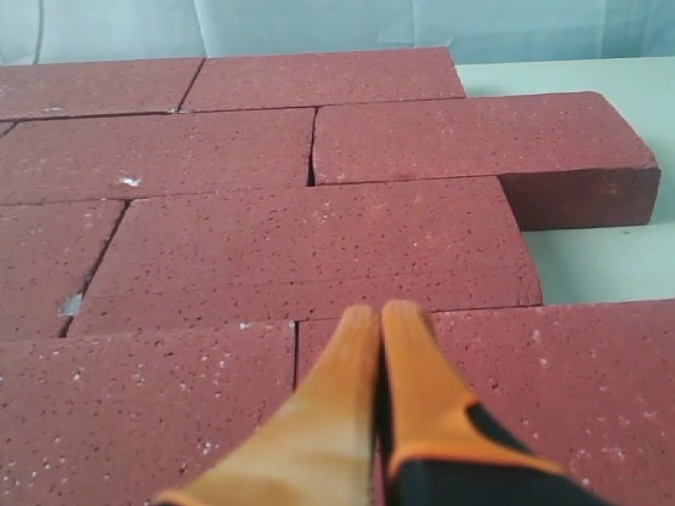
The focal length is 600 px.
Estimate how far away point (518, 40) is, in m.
0.675
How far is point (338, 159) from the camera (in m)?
0.416
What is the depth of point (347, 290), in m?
0.308
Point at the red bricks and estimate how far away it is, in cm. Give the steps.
Position in the image: (304, 245)
Opposite edges: (100, 266), (523, 239)
Apparent size = √((523 - 100)² + (266 - 239)²) = 424 px
Physical size ≈ 23.4 cm
Depth = focal length · physical size / apparent size = 600 · 23.4 / 424 = 33.1 cm
